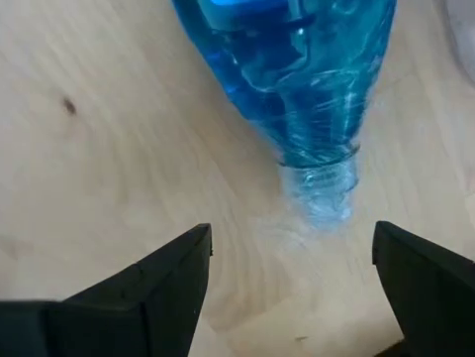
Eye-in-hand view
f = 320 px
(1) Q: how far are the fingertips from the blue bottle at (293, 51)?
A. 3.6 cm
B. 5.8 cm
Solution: B
